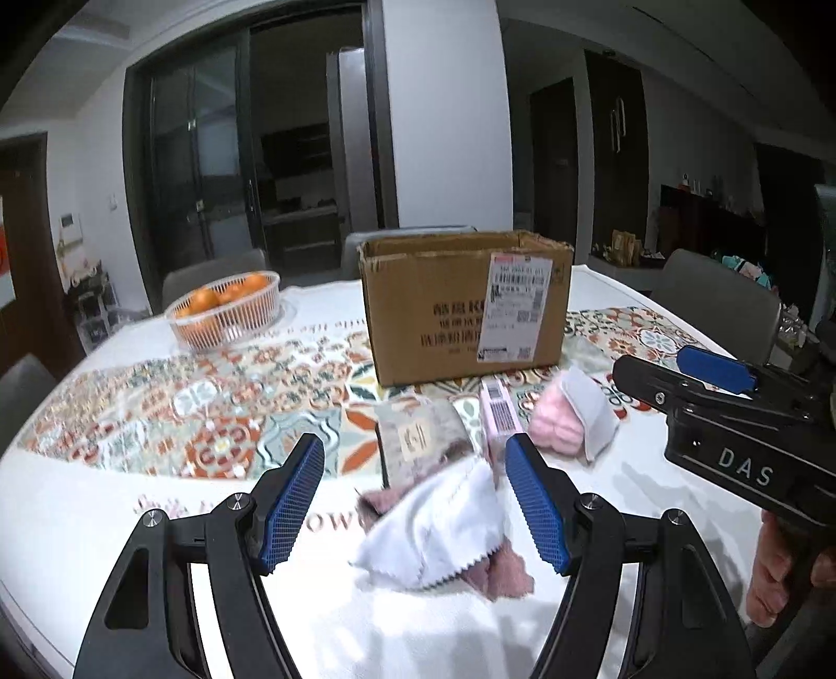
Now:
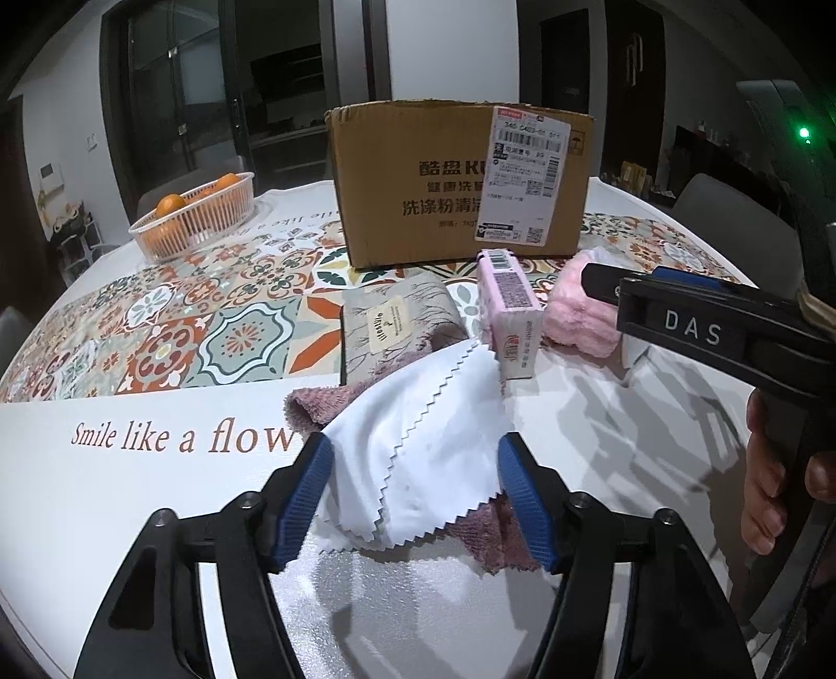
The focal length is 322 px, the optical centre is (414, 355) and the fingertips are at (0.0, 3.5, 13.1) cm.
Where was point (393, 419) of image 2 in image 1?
[427, 509]
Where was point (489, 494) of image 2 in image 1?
[488, 551]
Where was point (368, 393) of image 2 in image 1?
[411, 493]
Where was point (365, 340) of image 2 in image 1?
[399, 451]
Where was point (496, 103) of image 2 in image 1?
[493, 250]
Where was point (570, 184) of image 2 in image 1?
[552, 308]
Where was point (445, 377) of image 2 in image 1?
[459, 482]
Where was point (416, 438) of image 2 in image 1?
[442, 520]
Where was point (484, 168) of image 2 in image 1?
[483, 306]
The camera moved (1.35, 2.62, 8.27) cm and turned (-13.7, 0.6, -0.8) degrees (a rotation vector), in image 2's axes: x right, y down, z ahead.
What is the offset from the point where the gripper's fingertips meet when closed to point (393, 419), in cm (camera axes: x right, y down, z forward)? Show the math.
In image 1: (427, 509)
Lens distortion: small
With the camera's turn undone = (427, 509) rotated by (13.7, -0.6, 0.8) degrees = (421, 423)
Shift in x = 421 - 393 = 28 px
Pixels from centre = 421 - 414 = 7 px
Depth = (focal length · move right - pixels from centre · move ahead) / shift = (322 · 1.35 - 7 · 8.27) / 28 = (434.7 - 57.89) / 28 = 376.81 / 28 = 13.5 cm
Right of the camera = (x - centre x) · depth / focal length = (393 - 414) · 13.5 / 322 = -0.9 cm
Down from the camera = (y - centre y) · depth / focal length = (419 - 355) · 13.5 / 322 = 2.7 cm
From the fingertips = (right, down, depth) - fingertips = (-0.9, 2.7, 13.5) - (0.0, 3.5, 13.1) = (-0.9, -0.8, 0.4) cm
Would the fingertips close on that exact spot? maybe
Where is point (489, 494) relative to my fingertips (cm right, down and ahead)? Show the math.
In image 1: (488, 551)
Lens distortion: too large to triangulate
Depth by eye ≈ 11.3 cm
Right of the camera ≈ 2.9 cm
Down from the camera ≈ 5.4 cm
From the fingertips = (right, down, depth) - fingertips = (2.9, 5.4, 11.3) - (0.0, 3.5, 13.1) = (2.9, 1.9, -1.8) cm
Would the fingertips close on that exact spot? maybe
